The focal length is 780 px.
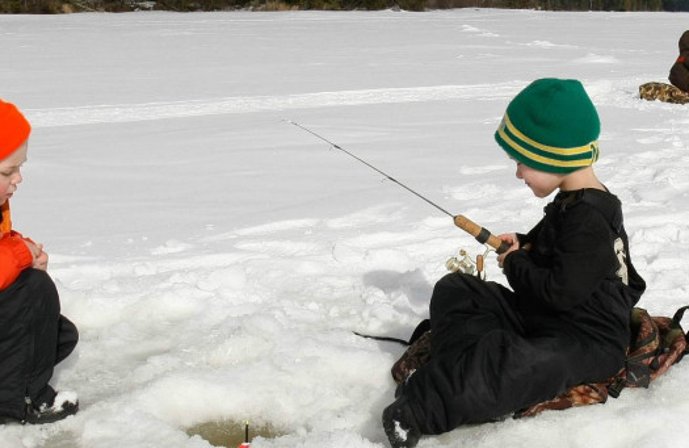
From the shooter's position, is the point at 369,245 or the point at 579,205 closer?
the point at 579,205

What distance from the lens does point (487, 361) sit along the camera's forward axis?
2313 mm

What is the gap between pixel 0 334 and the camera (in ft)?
7.82

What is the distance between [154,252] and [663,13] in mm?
33294

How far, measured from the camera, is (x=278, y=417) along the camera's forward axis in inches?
100

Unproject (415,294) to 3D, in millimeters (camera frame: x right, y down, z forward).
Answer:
(315, 316, 3466)

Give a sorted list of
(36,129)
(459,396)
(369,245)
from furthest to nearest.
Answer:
(36,129) > (369,245) > (459,396)

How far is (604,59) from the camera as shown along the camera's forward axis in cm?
1341

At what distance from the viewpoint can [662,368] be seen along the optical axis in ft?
8.55

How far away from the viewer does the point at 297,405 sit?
2590mm

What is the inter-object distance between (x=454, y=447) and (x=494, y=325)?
0.45m

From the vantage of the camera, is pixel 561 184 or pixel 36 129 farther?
pixel 36 129

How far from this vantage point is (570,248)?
2330 millimetres

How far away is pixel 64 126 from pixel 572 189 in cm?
642

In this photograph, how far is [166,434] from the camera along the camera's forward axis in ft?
7.71

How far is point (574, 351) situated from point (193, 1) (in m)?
43.7

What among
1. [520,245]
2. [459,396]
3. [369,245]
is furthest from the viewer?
[369,245]

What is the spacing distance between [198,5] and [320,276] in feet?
140

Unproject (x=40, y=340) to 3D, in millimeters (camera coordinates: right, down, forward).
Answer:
(-973, 373, 2475)

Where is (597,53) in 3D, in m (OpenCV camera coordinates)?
(4.73, -3.18, 14.58)

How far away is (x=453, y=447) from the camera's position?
7.58 feet

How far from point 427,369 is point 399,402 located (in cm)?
13
